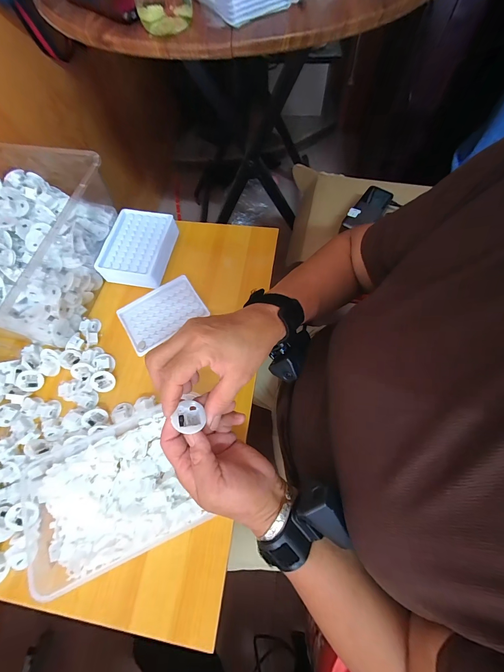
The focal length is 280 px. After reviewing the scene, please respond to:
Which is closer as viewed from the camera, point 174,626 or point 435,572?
point 435,572

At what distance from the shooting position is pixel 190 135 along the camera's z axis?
1.20 metres

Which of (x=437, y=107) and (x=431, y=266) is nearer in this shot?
(x=431, y=266)

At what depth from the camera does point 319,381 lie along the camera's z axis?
0.31 meters

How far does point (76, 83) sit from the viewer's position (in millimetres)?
707

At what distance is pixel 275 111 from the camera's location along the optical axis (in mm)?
1068

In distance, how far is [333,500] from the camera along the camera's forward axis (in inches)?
9.36

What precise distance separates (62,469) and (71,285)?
0.847 feet

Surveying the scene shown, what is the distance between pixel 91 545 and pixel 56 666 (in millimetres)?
680

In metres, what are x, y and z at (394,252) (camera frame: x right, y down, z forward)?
(0.135, -0.079, 0.261)

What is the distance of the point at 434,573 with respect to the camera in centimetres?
17.6

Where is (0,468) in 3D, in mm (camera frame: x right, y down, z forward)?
(-332, 175, 363)

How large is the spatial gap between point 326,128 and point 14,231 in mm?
1437

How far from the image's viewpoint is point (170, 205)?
46.84 inches

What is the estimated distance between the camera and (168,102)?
1054mm

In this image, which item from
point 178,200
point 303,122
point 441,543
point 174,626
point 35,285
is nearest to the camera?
point 441,543

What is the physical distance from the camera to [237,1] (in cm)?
35.4

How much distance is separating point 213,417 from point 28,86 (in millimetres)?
848

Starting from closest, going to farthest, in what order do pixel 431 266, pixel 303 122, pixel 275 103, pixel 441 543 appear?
pixel 441 543 < pixel 431 266 < pixel 275 103 < pixel 303 122

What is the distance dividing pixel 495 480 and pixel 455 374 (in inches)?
2.52

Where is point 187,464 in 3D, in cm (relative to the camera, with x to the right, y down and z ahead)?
(-6.0, 11.9, 25.6)

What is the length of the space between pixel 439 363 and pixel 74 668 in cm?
104.8

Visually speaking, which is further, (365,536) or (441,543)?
(365,536)
